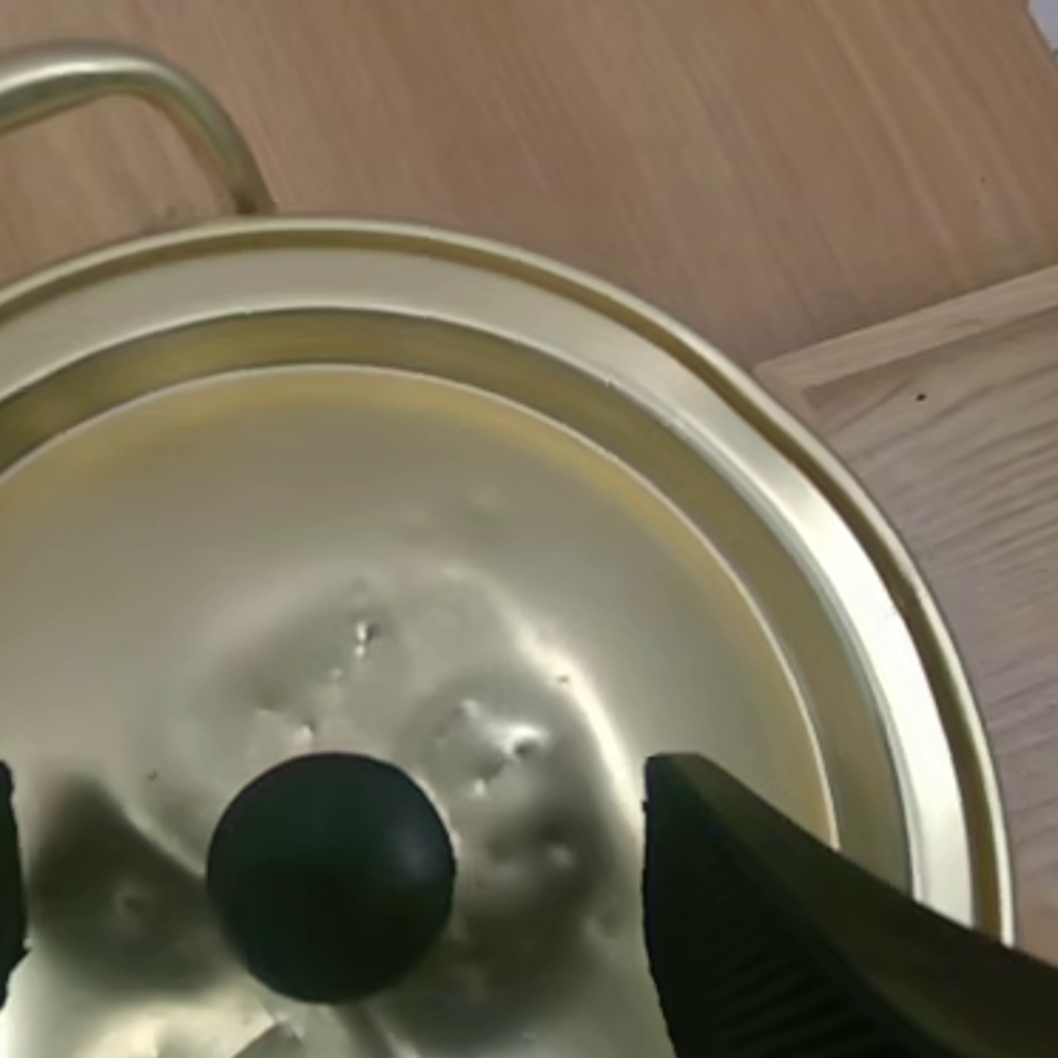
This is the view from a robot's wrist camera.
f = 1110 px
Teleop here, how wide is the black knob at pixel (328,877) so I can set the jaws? 2.4 cm
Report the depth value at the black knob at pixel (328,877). 10.6 cm
